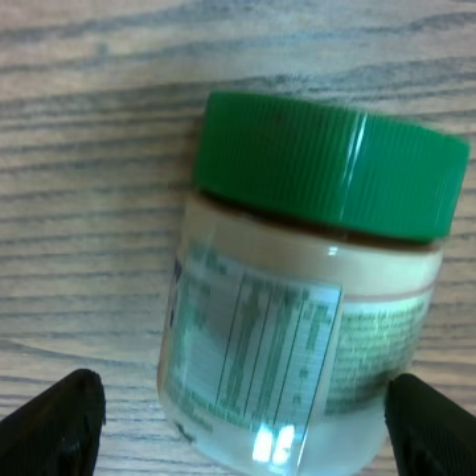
With x increasing rightward, is the step dx from the jar to the image centre positive?
a) no
b) yes
a
Is the jar lost if only the right half of the frame is kept?
a) yes
b) no
b
Of the two sideways gaps around the green lid, is the gap to the left border the smaller one?
a) no
b) yes
a
The green lid would fall on which page of a book spread, left or right, if the image is printed as-is?
a) left
b) right
b
